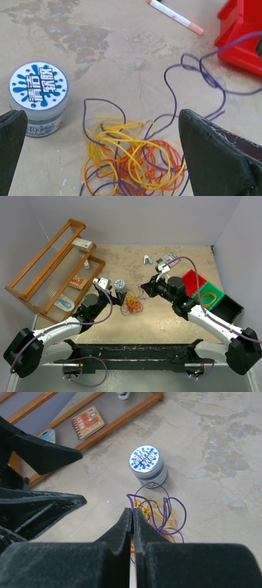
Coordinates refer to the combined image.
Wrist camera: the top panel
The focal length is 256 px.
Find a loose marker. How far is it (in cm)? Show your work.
Location: (173, 17)
Edge pixels: (149, 0), (202, 33)
Size in pixels = √((202 − 149)² + (33 − 0)²) = 62 px
Real size ≈ 12.1 cm
Depth = focal length × real size ÷ size in pixels = 256 × 12.1 ÷ 62 = 50.0 cm
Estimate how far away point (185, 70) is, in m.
0.429
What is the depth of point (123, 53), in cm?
41.4
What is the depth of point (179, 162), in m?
0.332
